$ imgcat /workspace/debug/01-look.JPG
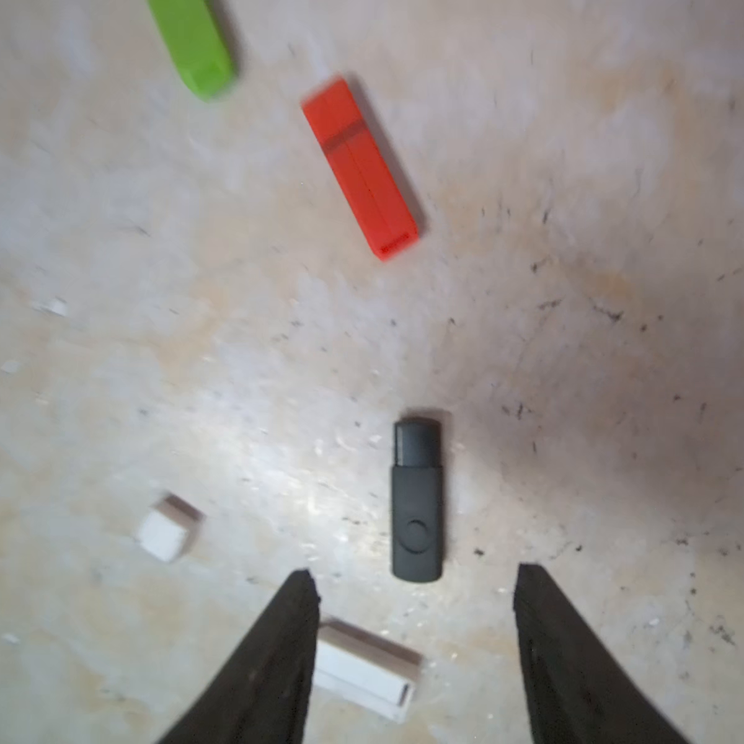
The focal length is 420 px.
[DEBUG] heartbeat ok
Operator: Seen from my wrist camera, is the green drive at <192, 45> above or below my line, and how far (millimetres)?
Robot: 116 millimeters up
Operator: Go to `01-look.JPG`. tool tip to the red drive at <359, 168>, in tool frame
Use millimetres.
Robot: 19 millimeters to the left, 81 millimeters up, 90 millimeters forward
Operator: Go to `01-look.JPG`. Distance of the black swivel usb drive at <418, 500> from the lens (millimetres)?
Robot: ~146 millimeters
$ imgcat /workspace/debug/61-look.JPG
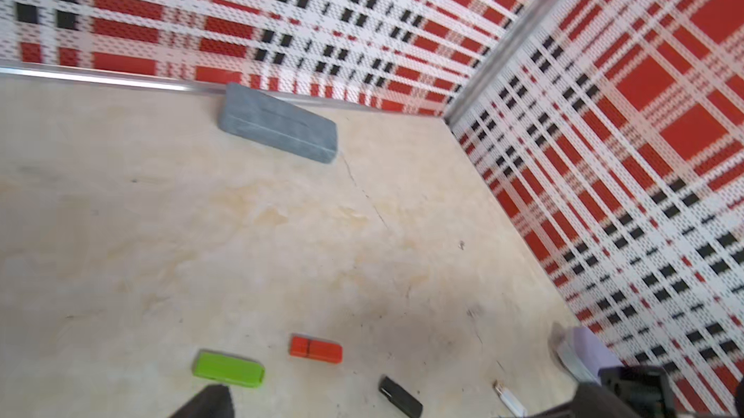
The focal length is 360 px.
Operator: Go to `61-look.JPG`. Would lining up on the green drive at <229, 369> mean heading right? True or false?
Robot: False
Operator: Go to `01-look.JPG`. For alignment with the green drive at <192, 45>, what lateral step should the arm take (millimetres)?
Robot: 77 millimeters to the left
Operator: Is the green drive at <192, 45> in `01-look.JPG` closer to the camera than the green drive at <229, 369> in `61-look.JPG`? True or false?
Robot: True
